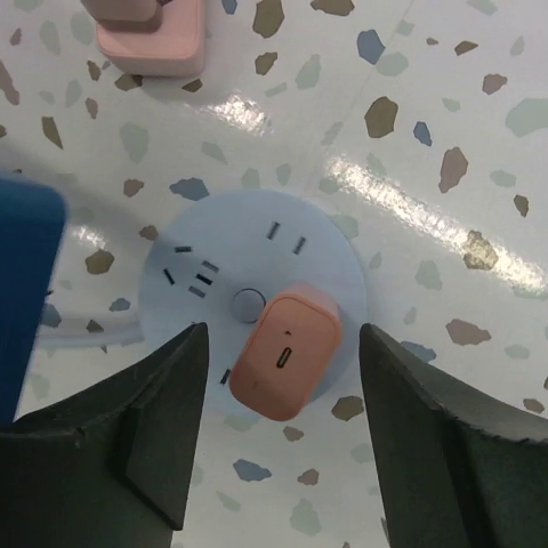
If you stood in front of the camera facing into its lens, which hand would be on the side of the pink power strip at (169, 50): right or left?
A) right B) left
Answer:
A) right
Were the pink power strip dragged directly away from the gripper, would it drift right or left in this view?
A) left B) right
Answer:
A) left
